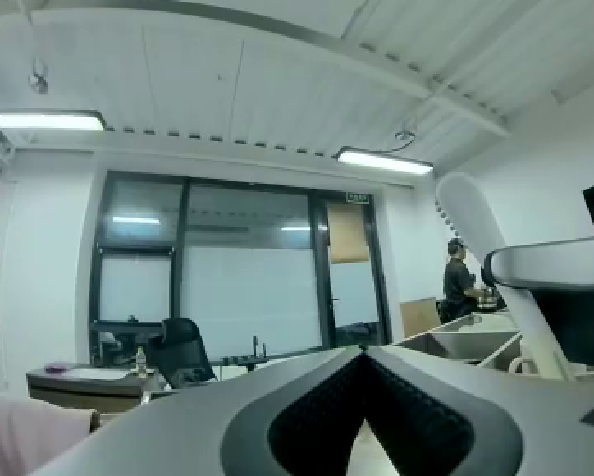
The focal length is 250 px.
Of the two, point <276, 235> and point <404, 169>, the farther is point <276, 235>.
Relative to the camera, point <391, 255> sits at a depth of 11.0 ft.
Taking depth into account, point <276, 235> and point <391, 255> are 5.3 ft apart.
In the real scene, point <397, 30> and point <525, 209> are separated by 8.0 ft, point to point.
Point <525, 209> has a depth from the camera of 6.8 ft.
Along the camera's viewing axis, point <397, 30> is 4.8 ft out.
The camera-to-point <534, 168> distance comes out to 6.4 ft.
